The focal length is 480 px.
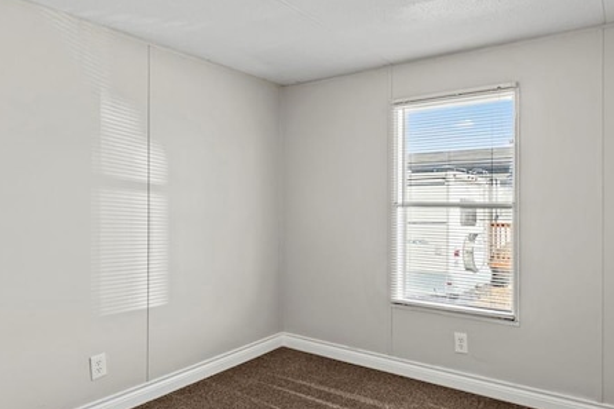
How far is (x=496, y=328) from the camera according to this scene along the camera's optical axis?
3172 millimetres

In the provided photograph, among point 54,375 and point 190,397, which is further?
point 190,397

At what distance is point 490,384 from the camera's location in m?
3.18

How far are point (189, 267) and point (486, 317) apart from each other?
82.7 inches

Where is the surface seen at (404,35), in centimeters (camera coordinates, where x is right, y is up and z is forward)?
(61, 107, 300)

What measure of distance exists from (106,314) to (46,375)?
1.47ft

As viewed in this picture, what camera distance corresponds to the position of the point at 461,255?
132 inches

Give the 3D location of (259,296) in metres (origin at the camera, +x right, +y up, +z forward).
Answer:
(-0.41, -0.79, 4.10)

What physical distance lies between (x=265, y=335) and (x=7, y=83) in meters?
2.70

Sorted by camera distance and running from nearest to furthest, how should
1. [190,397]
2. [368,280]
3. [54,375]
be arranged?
1. [54,375]
2. [190,397]
3. [368,280]

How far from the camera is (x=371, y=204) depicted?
3773 mm

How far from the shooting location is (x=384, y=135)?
3.69 metres

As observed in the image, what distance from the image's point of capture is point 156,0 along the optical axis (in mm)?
2511

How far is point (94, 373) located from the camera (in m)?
2.84

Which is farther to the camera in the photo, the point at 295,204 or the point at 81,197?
the point at 295,204

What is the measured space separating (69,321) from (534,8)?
3115 millimetres

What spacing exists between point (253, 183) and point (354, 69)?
124cm

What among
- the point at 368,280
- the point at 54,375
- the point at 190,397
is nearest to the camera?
the point at 54,375

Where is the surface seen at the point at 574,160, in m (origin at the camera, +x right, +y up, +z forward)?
(1.63, 0.27, 2.88)

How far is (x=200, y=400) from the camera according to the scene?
3139 mm

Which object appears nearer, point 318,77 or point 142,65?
point 142,65

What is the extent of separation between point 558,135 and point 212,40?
2274 millimetres

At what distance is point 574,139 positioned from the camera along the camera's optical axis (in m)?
2.88
